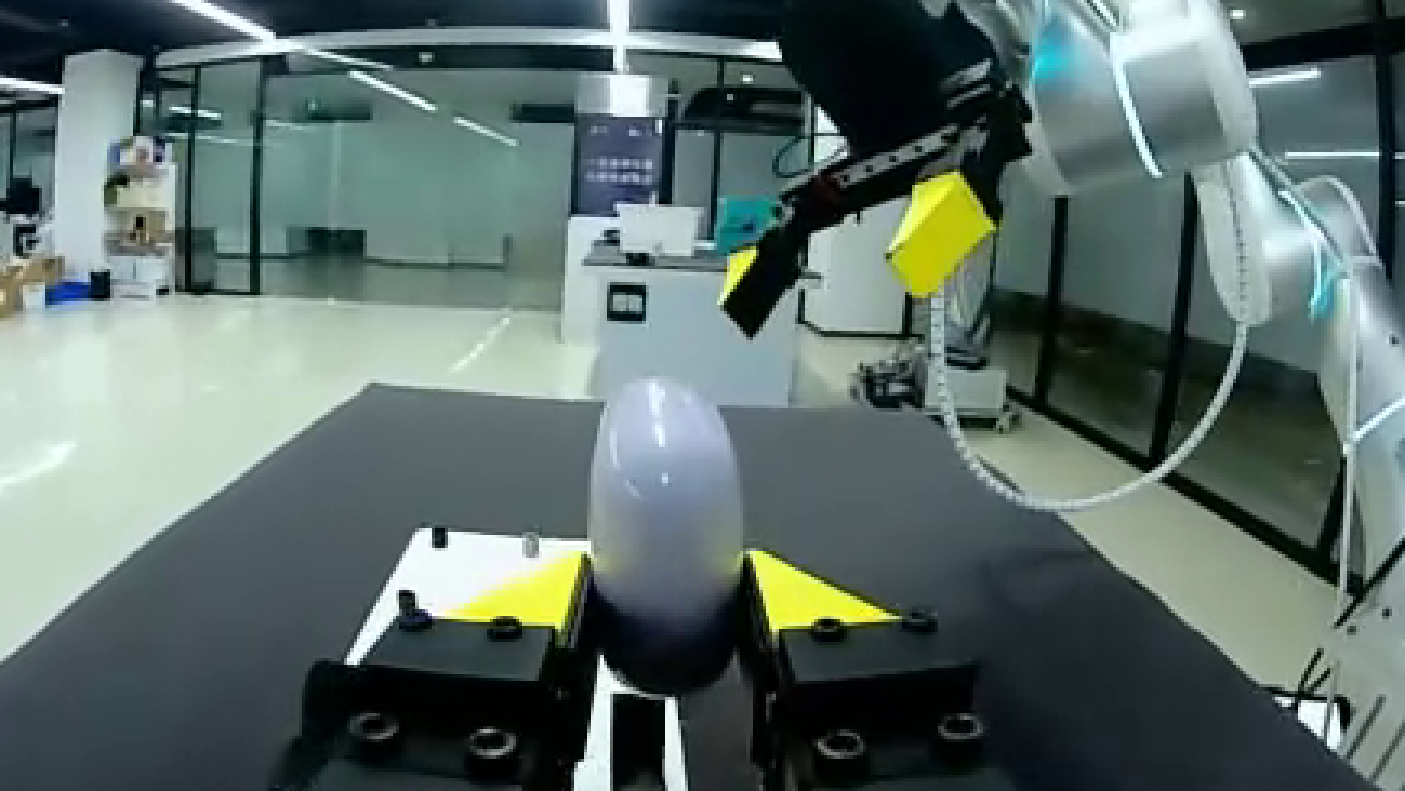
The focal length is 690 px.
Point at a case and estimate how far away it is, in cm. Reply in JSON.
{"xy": [670, 504], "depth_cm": 9.6}
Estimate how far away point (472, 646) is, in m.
0.075
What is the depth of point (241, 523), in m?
0.398
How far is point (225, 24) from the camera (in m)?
4.008
